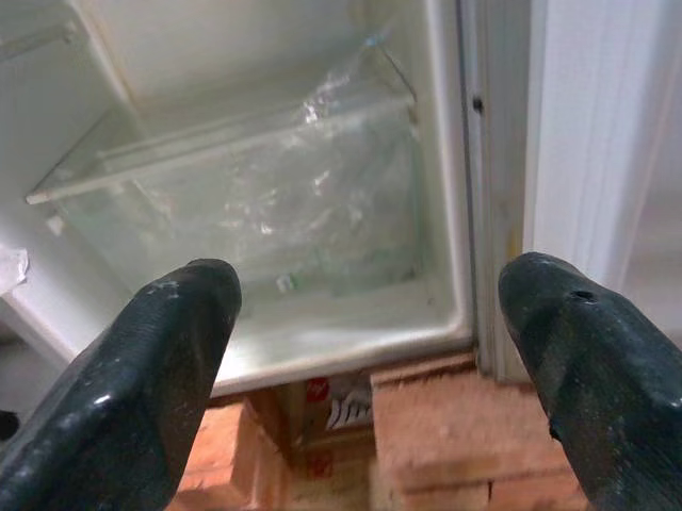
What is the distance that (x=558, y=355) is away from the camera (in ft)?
0.253

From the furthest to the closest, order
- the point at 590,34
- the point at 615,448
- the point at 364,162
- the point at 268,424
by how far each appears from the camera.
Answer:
the point at 268,424
the point at 364,162
the point at 590,34
the point at 615,448

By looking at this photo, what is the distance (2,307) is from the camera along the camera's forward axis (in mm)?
392

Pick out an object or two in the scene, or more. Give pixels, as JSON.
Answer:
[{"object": "clear crisper drawer", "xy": [244, 203]}]

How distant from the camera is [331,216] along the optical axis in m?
0.473

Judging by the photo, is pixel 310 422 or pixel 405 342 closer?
pixel 405 342

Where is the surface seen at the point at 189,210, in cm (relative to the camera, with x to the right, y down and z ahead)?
(-16.3, -4.8, 45.6)

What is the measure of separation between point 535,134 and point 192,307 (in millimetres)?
235

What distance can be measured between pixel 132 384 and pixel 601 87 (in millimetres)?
234

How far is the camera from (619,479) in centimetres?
6.3

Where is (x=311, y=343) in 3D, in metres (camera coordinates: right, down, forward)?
(-0.037, 0.100, 0.498)

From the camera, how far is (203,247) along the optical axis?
0.489m

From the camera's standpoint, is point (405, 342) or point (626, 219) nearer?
point (626, 219)

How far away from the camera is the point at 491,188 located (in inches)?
11.72

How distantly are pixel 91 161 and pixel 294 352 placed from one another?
1.110 feet

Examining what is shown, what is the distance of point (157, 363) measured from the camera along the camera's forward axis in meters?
0.061

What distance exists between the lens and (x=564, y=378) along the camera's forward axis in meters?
0.076

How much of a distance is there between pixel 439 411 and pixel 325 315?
167mm
